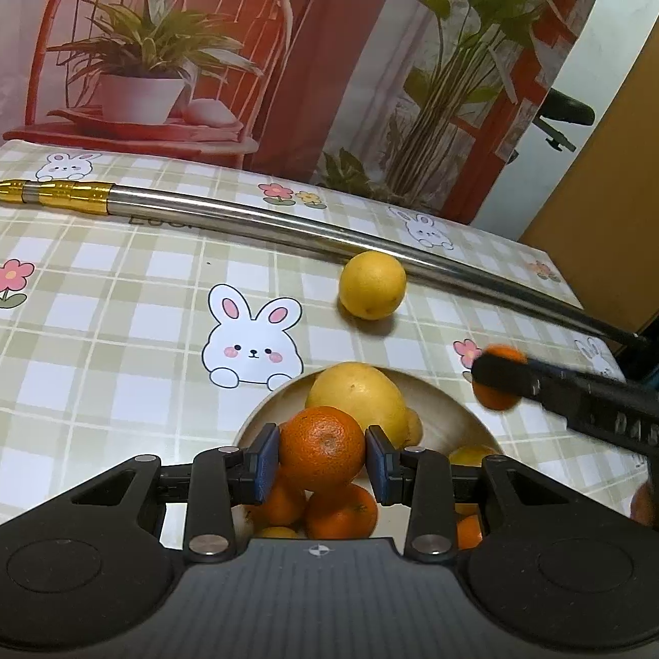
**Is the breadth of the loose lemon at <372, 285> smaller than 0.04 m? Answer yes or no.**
No.

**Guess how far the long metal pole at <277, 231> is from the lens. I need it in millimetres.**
The camera is 332 mm from the long metal pole at <277, 231>.

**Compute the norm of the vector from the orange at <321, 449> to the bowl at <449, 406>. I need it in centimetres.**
The distance is about 15.7 cm.

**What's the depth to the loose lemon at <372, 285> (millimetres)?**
Roughly 287 mm from the viewpoint.

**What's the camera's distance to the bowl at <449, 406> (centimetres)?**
Roughly 25.7 cm from the viewpoint.

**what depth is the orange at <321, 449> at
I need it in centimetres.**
About 13.1 cm from the camera.

